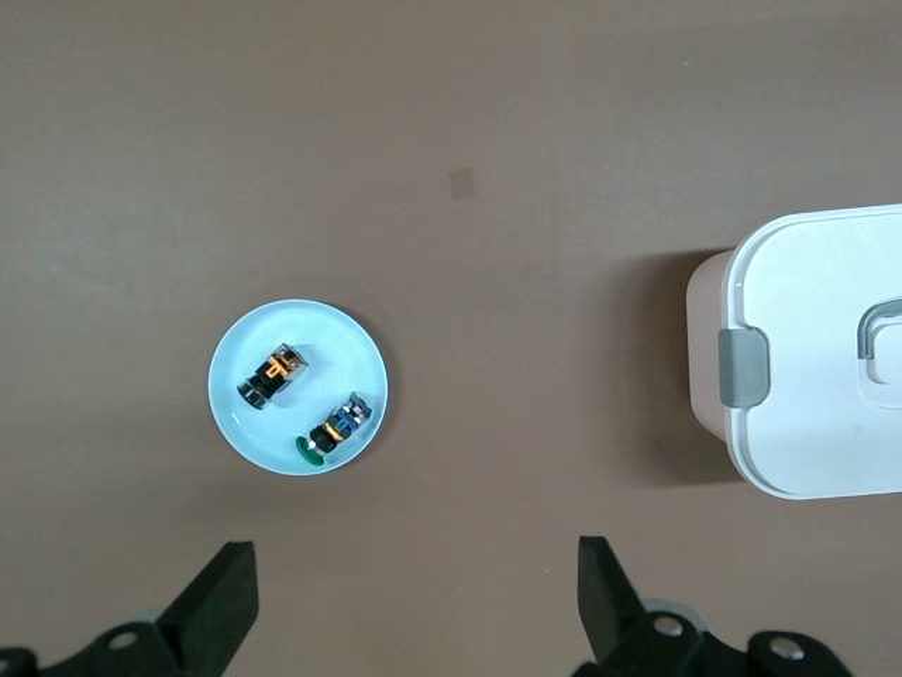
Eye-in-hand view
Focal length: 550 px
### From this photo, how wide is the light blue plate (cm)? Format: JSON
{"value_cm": 18.5}

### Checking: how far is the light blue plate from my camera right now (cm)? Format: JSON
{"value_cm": 58.0}

